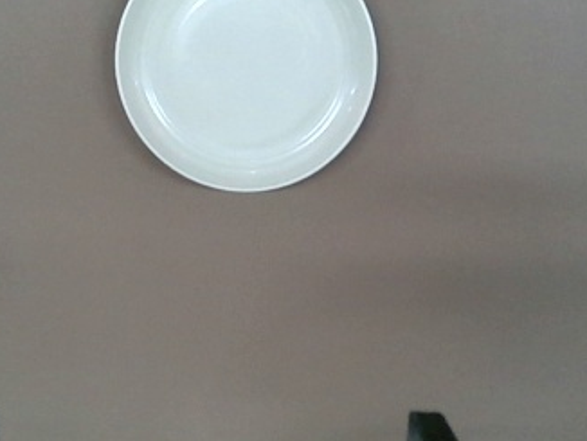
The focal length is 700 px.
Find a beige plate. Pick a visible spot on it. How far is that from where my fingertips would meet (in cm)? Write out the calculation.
Where the fingertips would meet: pixel (208, 427), depth ≈ 16.4 cm
Beige plate: pixel (245, 56), depth ≈ 54.6 cm
Ahead = object depth - fingertip depth = 54.6 - 16.4 = 38.2 cm
Right of the fingertips ≈ 0.4 cm
Down from the fingertips ≈ -15.1 cm
Straight-line distance = sqrt(ahead^2 + right^2 + down^2) = sqrt(38.2^2 + 0.4^2 + (-15.1)^2) = 41.1 cm
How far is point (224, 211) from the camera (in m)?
0.58
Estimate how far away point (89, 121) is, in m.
0.56
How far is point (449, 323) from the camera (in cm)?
60.4
